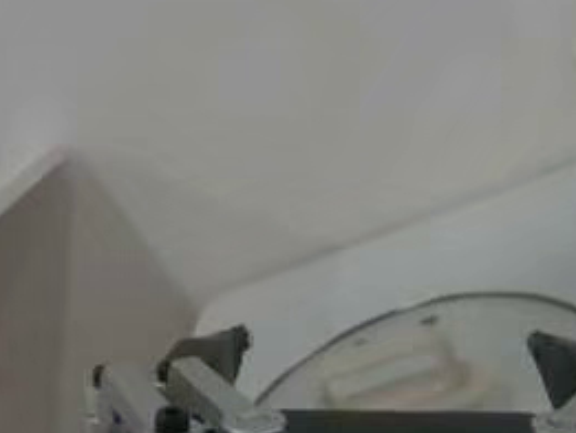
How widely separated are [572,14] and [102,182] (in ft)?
1.56

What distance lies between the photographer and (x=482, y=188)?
69.5 centimetres

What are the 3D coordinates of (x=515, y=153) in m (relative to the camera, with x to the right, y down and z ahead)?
(0.219, -0.060, 0.677)

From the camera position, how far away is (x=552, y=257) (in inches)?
21.75

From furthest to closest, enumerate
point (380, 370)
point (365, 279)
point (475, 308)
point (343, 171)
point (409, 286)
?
point (343, 171) → point (365, 279) → point (409, 286) → point (475, 308) → point (380, 370)

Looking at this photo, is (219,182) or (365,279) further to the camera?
(219,182)

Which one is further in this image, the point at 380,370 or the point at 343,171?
the point at 343,171

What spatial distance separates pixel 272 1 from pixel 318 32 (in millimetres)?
50

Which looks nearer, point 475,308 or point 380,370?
point 380,370

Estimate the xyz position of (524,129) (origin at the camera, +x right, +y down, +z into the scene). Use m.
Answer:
(0.225, -0.083, 0.667)

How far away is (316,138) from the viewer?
696 mm

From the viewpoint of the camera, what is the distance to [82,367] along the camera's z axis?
0.83 meters

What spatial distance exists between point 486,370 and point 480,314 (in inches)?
2.51

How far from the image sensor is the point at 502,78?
0.65 metres

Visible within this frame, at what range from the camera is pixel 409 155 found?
692 mm

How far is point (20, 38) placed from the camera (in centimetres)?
69.0

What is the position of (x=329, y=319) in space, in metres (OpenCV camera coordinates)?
(0.037, 0.085, 0.618)

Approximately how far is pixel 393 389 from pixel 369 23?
1.170ft

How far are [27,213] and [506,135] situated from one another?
479mm

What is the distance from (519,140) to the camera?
672 millimetres

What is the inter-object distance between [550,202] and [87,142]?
0.44 metres

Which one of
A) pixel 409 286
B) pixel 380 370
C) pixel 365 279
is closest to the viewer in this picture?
pixel 380 370

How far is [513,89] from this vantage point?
65.3 centimetres
